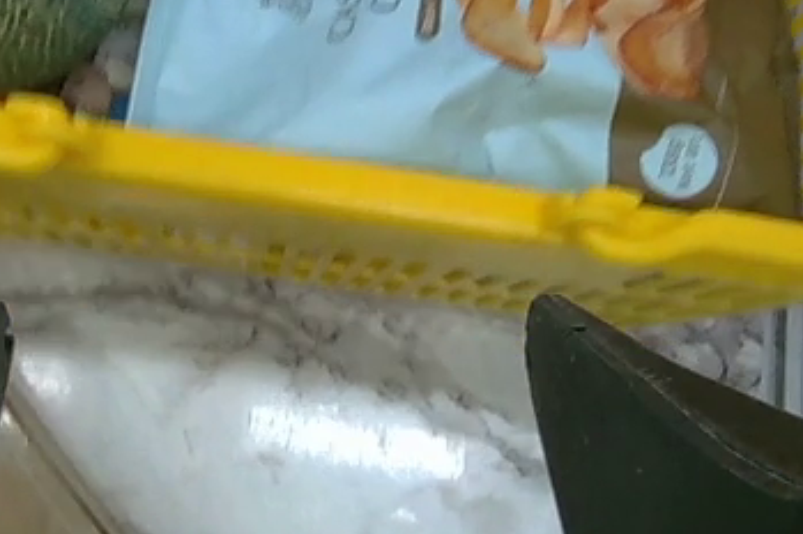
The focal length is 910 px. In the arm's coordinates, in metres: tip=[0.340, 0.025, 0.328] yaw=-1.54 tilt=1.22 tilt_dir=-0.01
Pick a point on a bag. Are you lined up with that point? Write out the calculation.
Bag: at (461, 10)
Where the gripper would land if lowered vertically: (231, 456)
Offset right in the image ≈ 0.082 m
Offset up in the image ≈ 0.150 m
Image right, in the arm's axes = (cos(yaw), sin(yaw)) = (cos(-1.54), sin(-1.54)) = (0.031, -1.000)
Image up, in the arm's axes = (-sin(yaw), cos(yaw)) = (1.000, 0.031)
Move = offset right × image right + offset up × image up = 0.082 × (0.031, -1.000) + 0.150 × (1.000, 0.031) = (0.153, -0.077) m
New position = tip + move = (0.340, 0.025) + (0.153, -0.077) = (0.493, -0.052) m
Length of the move = √(0.153² + (-0.077)²) = 0.171 m
Lined up (within 0.02 m)? 0.171 ≥ 0.02, so no
